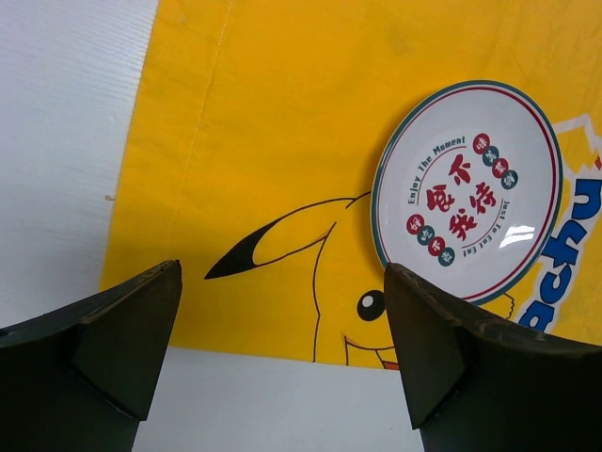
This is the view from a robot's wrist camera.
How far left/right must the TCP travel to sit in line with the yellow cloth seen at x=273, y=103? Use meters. left 0.011 m
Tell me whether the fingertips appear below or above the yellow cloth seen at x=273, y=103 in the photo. below
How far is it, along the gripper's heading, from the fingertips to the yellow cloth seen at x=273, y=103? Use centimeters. 16.3 cm
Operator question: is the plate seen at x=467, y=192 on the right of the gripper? yep
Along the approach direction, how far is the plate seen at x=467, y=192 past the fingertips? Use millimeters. 158 mm
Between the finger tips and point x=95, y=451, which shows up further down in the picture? point x=95, y=451
